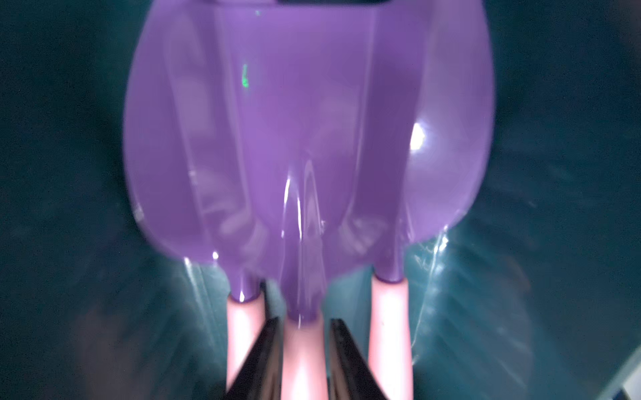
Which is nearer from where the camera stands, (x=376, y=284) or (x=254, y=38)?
(x=254, y=38)

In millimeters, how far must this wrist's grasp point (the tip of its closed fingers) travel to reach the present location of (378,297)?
38

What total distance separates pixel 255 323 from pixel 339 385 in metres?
0.044

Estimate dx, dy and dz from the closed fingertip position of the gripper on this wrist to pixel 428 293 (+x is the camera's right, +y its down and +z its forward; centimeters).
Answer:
(6.9, -0.1, 3.6)

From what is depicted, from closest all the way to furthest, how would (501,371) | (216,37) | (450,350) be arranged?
(216,37)
(501,371)
(450,350)

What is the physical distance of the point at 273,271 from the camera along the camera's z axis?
3.81 inches

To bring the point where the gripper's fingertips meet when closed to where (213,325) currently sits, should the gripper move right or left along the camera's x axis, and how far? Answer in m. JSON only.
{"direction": "left", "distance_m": 0.052}

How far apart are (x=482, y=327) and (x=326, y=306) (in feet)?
0.250

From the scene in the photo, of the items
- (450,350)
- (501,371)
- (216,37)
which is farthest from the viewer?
(450,350)

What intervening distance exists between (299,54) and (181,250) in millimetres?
85

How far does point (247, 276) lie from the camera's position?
3.88 inches

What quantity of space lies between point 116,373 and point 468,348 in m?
0.155

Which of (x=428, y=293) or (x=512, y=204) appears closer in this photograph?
(x=512, y=204)

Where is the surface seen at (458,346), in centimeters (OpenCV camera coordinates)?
(8.3, 7.5, 12.4)

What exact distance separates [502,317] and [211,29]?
0.154 metres

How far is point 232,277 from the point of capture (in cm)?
9.9

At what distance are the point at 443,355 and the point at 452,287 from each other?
45 mm

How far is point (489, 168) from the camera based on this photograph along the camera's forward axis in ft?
0.311

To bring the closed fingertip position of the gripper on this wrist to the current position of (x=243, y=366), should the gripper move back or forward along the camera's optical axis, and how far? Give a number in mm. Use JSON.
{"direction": "back", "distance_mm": 23}

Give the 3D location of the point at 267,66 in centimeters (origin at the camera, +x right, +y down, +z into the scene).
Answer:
(-1.3, -4.1, 7.2)

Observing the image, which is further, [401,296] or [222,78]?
[401,296]

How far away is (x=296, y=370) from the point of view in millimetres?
92

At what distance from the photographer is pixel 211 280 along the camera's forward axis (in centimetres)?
11.2

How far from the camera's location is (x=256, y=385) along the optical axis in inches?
2.64

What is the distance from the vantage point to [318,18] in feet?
0.229

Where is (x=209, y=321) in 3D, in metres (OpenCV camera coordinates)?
(-0.053, 0.059, 0.120)

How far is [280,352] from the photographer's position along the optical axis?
0.092m
